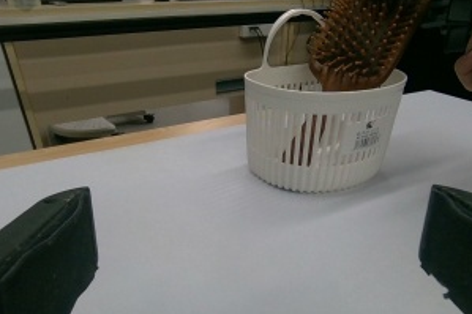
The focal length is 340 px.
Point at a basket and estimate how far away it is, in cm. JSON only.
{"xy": [318, 131], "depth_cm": 29.9}
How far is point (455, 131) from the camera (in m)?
0.466
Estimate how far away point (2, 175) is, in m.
0.377
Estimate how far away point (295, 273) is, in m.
0.243
